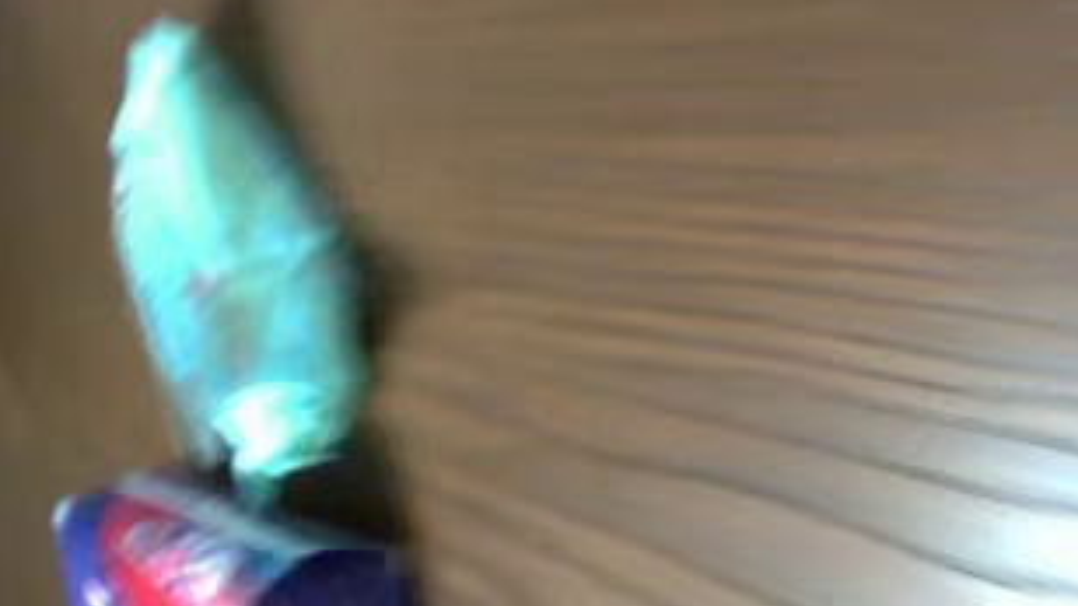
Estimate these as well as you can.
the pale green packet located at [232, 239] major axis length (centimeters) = 12.4
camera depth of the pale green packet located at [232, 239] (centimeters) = 30.6
